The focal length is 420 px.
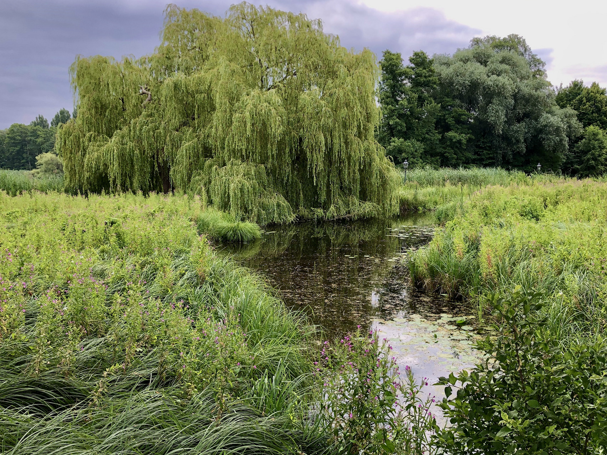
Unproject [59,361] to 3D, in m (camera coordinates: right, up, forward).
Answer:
(-1.80, -0.99, 3.15)

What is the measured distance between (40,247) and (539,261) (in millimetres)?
6901

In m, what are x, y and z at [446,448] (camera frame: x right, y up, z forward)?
(0.65, -1.01, 1.90)

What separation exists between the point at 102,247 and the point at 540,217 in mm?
8950

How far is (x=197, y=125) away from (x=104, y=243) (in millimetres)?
9598

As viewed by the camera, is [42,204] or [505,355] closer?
[505,355]

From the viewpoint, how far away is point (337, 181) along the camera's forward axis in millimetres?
15390

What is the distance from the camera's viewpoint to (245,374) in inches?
133

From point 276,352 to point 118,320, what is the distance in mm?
1399

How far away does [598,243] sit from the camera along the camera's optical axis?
5.59 metres

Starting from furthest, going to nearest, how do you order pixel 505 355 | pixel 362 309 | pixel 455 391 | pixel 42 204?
pixel 42 204, pixel 362 309, pixel 455 391, pixel 505 355

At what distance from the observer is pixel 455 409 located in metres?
1.75

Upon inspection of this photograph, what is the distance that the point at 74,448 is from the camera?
2.18 metres

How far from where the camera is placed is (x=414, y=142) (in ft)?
118

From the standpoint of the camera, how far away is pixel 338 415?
2635 mm

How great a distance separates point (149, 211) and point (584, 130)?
4695 centimetres

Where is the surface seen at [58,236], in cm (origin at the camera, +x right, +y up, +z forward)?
(-339, -13, 597)

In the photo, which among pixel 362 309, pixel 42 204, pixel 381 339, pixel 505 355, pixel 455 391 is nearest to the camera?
pixel 505 355

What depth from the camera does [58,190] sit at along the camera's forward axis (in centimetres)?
1628

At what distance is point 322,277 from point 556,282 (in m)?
4.03

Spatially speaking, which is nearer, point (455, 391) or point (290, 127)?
point (455, 391)

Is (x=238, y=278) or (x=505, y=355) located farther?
(x=238, y=278)

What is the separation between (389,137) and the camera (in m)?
37.4
